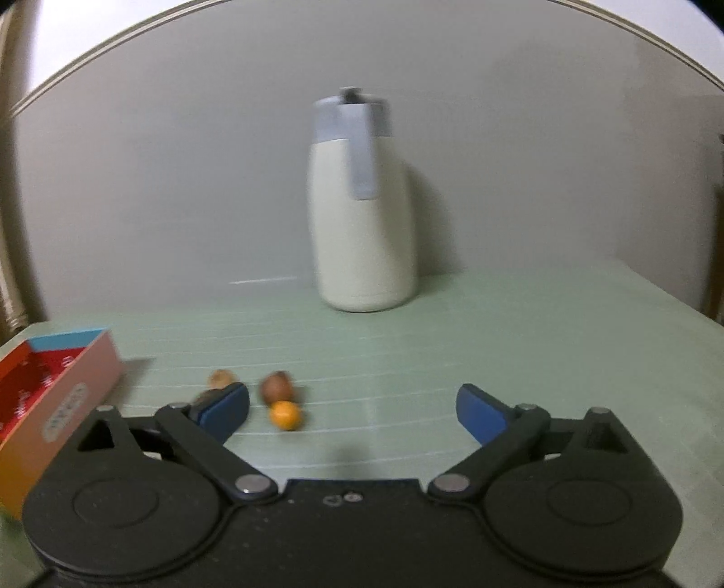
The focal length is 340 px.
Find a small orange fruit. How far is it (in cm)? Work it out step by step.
Position in the image: (285, 415)
Edges: (285, 400), (285, 431)
Span in pixels = 431 − 400 = 31 px
Actual span ≈ 2.2 cm
Depth = focal length × actual span / span in pixels = 340 × 2.2 / 31 = 24.1 cm
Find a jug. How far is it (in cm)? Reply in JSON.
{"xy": [362, 217], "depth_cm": 36.8}
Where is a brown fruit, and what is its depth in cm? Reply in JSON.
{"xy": [277, 387], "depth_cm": 24.3}
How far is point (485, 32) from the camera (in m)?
0.383
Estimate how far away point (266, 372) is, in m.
0.313
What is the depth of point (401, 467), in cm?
19.3
